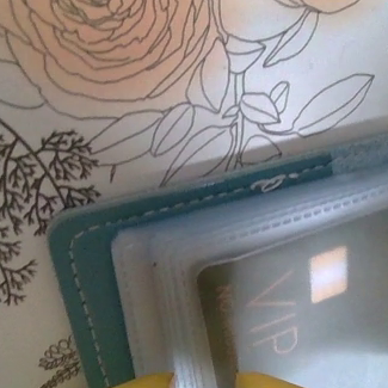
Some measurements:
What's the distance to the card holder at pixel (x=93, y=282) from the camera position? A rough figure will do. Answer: 3 inches
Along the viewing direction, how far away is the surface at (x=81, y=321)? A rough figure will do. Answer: 3 inches
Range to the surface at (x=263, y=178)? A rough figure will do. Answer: 4 inches
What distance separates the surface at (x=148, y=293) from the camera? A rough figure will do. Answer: 3 inches
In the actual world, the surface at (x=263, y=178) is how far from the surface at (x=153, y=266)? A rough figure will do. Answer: 1 inch
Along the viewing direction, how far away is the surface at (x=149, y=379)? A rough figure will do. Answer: 3 inches
